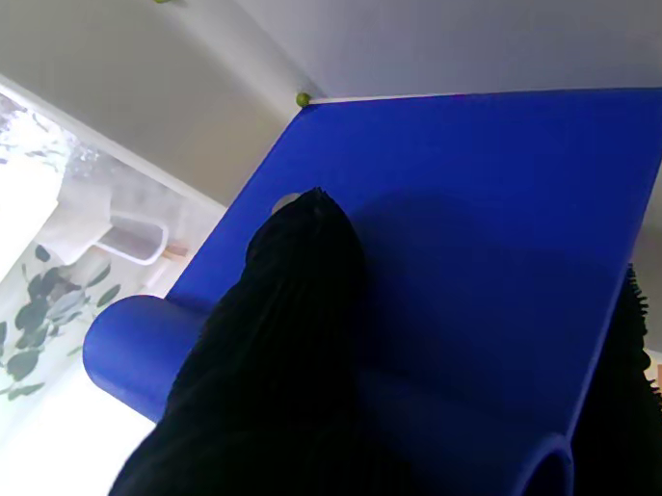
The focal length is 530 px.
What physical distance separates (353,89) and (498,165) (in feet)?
0.199

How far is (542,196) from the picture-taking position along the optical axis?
101 millimetres

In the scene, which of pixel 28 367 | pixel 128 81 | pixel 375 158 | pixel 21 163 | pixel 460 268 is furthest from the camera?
pixel 28 367

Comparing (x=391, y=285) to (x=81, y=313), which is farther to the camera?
(x=81, y=313)

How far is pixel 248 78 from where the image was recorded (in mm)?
175

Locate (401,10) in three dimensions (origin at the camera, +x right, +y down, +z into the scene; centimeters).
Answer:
(1.6, -5.3, 11.7)

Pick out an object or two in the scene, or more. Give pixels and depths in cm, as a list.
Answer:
- scraper blade (469,197): 11.1 cm

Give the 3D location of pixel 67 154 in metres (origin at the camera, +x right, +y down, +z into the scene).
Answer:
(-0.216, -0.077, 0.470)

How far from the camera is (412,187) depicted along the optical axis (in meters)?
0.122

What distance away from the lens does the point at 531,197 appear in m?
0.102

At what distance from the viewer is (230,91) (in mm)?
177

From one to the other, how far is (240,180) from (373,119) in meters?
0.060

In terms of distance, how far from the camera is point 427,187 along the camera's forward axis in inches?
4.70

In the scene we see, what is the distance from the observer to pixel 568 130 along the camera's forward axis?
0.108 meters

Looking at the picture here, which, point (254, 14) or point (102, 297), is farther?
point (102, 297)

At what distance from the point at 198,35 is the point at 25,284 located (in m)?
1.140

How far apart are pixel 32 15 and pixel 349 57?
78 millimetres

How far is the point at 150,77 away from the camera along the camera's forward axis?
0.526 feet
